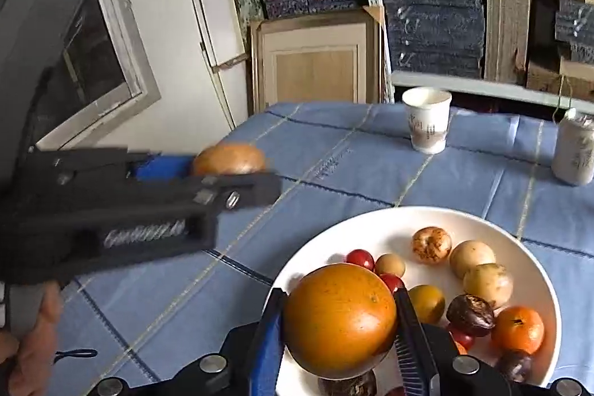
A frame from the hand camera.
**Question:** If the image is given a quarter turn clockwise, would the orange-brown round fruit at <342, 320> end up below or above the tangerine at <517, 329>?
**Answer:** above

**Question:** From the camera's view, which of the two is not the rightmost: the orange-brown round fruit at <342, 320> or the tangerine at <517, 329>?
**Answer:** the orange-brown round fruit

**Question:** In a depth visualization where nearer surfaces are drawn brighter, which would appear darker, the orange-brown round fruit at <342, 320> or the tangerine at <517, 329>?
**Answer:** the tangerine

